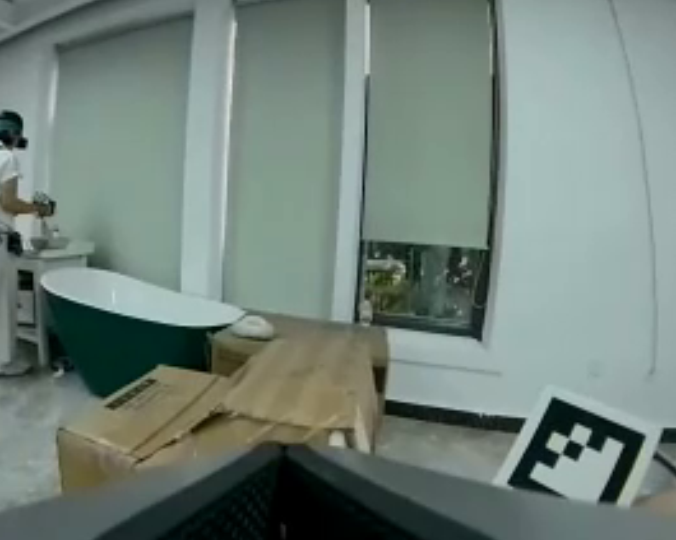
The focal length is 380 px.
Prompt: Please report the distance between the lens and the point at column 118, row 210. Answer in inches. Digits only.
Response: 98.1

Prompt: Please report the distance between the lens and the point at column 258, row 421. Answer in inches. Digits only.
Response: 30.1

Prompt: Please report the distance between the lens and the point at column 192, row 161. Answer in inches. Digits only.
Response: 88.4

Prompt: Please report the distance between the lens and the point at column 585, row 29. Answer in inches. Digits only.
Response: 69.5

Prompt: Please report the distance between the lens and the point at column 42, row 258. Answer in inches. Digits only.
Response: 78.2

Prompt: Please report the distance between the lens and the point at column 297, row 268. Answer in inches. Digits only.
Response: 92.3

